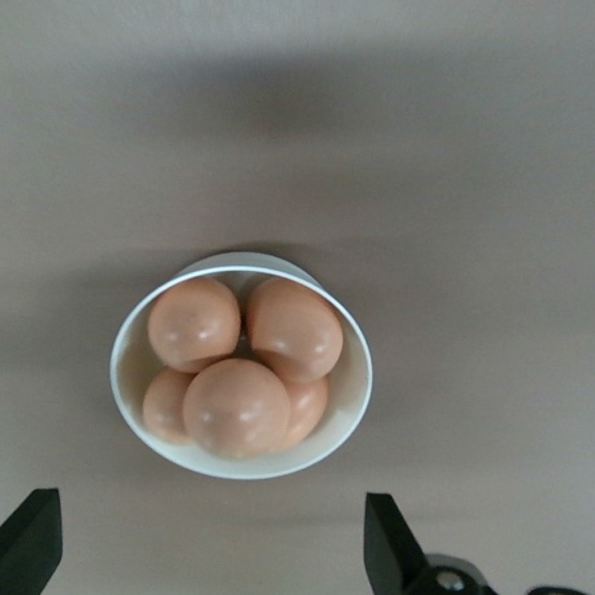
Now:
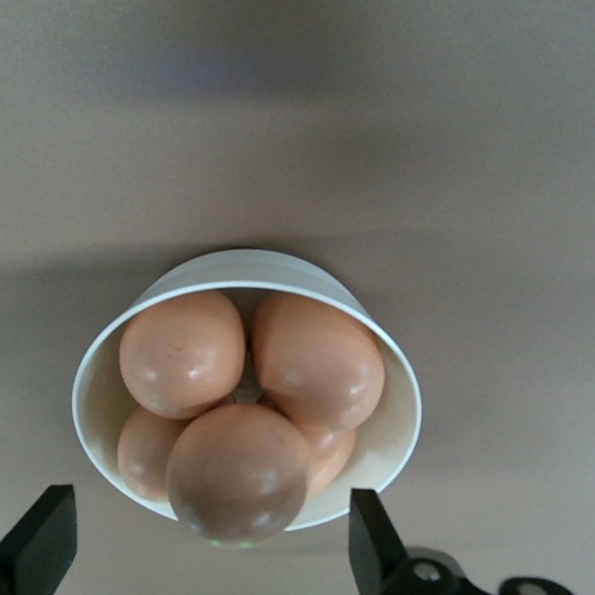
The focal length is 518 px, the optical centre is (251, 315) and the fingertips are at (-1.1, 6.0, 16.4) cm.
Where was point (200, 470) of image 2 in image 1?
[207, 401]
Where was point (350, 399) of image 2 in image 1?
[317, 354]
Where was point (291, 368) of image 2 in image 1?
[274, 331]
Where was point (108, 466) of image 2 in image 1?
[136, 419]
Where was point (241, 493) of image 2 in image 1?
[237, 414]
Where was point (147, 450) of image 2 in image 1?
[166, 401]
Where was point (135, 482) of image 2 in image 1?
[157, 428]
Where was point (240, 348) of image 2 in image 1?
[237, 320]
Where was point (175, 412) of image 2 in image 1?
[189, 365]
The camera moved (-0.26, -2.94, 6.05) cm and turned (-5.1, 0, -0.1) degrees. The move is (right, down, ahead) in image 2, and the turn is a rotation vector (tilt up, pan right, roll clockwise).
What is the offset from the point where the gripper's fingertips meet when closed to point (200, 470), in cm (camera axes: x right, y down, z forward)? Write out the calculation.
In image 1: (207, 401)
Lens distortion: small
Without the rotation = (207, 401) rotated by (5.1, 0, 0.1) degrees = (207, 354)
Disparity in y = 354 - 470 = -116 px
Pixels from centre = 354 - 315 = 39 px
Depth = (focal length * move down - pixels from centre * move ahead) / disparity = (518 * (-2.94) - 39 * 6.05) / (-116) = (-1522.92 - 235.95) / (-116) = -1758.87 / (-116) = 15.2 cm
Right of the camera = (x - centre x) * depth / focal length = (200 - 251) * 15.2 / 518 = -1.5 cm
Down from the camera = (y - centre y) * depth / focal length = (470 - 315) * 15.2 / 518 = 4.5 cm
From the fingertips = (right, down, depth) - fingertips = (-1.5, 4.5, 15.2) - (-1.1, 6.0, 16.4) = (-0.4, -1.5, -1.2) cm
Between the fingers? maybe
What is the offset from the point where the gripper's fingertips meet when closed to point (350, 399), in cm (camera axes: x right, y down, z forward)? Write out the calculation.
In image 1: (317, 354)
Lens distortion: small
Without the rotation = (317, 354) rotated by (5.1, 0, 0.1) degrees = (317, 308)
Disparity in y = 308 - 399 = -91 px
Pixels from centre = 308 - 315 = -7 px
Depth = (focal length * move down - pixels from centre * move ahead) / disparity = (518 * (-2.94) - (-7) * 6.05) / (-91) = (-1522.92 - (-42.35)) / (-91) = -1480.57 / (-91) = 16.3 cm
Right of the camera = (x - centre x) * depth / focal length = (350 - 251) * 16.3 / 518 = 3.1 cm
Down from the camera = (y - centre y) * depth / focal length = (399 - 315) * 16.3 / 518 = 2.6 cm
From the fingertips = (right, down, depth) - fingertips = (3.1, 2.6, 16.3) - (-1.1, 6.0, 16.4) = (4.2, -3.4, -0.1) cm
Between the fingers? no
